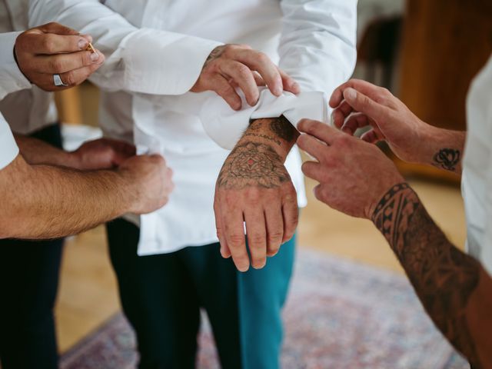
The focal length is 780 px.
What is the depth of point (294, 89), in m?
0.895
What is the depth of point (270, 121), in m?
0.891
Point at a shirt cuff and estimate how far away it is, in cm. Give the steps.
Pixel: (266, 107)
Edges: (203, 124), (326, 101)
Size in pixels = sqrt((326 - 203)^2 + (124 - 101)^2) = 125 px
True size: about 14.5 cm
Depth = focal length * true size / size in pixels = 780 * 14.5 / 125 = 90.5 cm
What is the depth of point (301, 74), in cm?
92.7
